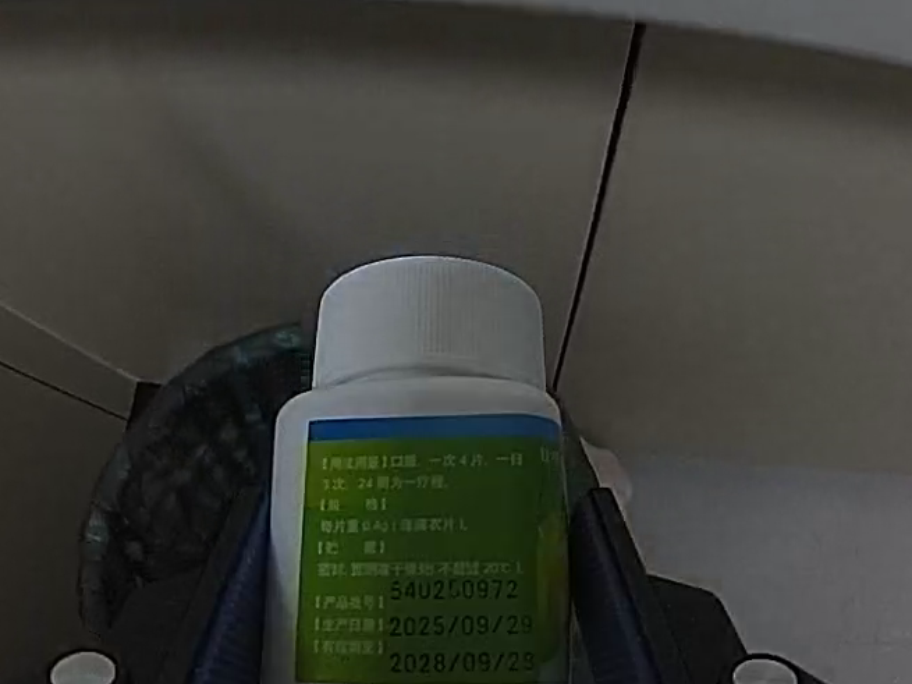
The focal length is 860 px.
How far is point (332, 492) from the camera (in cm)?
10.7
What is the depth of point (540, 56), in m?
0.217
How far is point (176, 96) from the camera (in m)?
0.265
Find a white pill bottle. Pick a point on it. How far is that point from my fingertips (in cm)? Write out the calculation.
Where the fingertips would meet: at (439, 542), depth ≈ 12.9 cm
White pill bottle: at (415, 612), depth ≈ 9.9 cm
Forward = object depth − fingertip depth = 9.9 − 12.9 = -3.0 cm
Right of the fingertips ≈ -0.3 cm
Down from the fingertips ≈ 0.0 cm
Distance = √(forward² + right² + down²) = √((-3.0)² + (-0.3)² + 0.0²) = 3.0 cm
